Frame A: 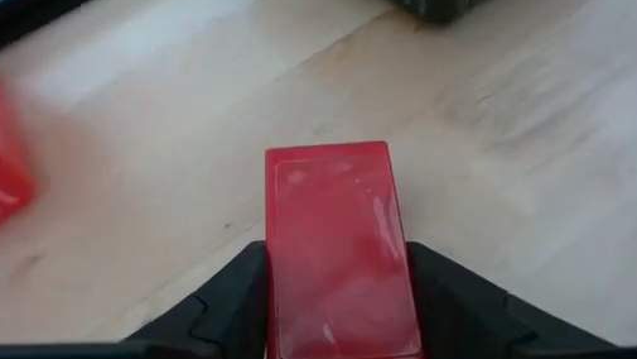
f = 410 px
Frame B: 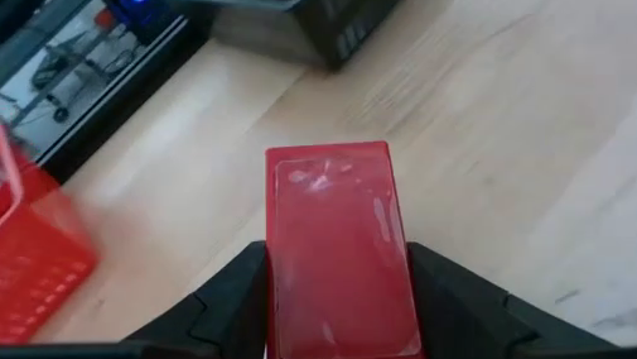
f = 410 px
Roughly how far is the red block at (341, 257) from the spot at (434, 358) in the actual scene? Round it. approximately 3 centimeters
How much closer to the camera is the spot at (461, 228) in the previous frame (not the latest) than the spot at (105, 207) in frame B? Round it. 13 centimeters
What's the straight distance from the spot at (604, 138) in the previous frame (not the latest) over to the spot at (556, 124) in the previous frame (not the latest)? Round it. approximately 1 centimeter
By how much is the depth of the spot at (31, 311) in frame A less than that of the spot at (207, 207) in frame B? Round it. 8 centimeters
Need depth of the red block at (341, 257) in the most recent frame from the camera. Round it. approximately 9 centimeters
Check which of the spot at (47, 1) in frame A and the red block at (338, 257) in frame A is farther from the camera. the spot at (47, 1) in frame A
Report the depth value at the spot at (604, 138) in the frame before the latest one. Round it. approximately 11 centimeters
